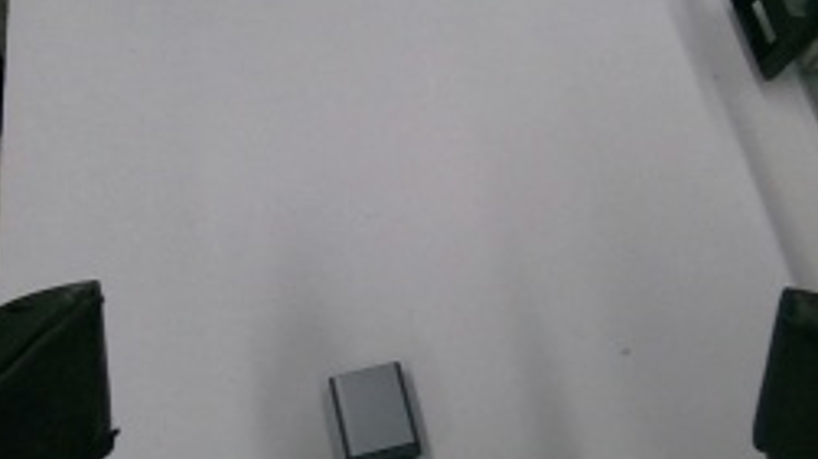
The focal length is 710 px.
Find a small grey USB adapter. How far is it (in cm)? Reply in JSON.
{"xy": [373, 408], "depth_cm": 13.5}
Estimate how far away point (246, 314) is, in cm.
15.1
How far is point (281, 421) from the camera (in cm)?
14.2
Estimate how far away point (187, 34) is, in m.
0.180
